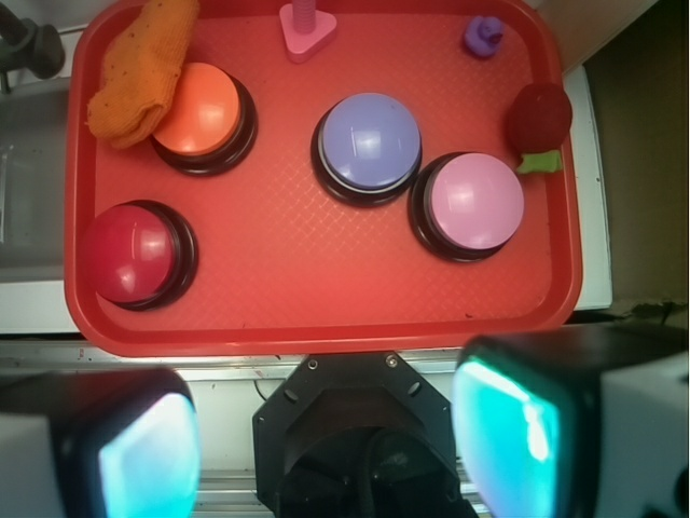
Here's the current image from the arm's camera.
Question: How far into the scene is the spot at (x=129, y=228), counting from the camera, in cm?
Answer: About 25.1 cm.

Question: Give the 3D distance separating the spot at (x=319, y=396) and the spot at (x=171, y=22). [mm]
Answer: About 279 mm.

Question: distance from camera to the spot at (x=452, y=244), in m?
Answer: About 0.264 m.

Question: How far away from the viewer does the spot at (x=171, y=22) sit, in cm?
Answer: About 22.3 cm.

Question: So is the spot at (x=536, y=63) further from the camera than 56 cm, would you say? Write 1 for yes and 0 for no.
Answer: 0

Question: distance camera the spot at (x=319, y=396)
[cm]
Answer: About 26.2 cm.

